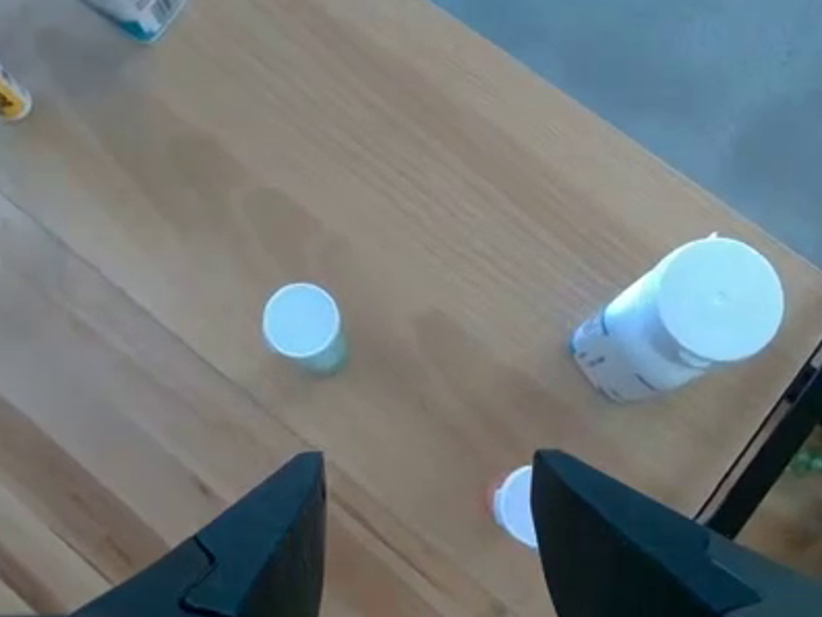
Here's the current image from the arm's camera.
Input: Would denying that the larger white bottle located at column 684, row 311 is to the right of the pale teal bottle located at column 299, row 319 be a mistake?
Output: yes
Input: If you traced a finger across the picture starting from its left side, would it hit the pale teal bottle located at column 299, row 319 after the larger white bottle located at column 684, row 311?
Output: no
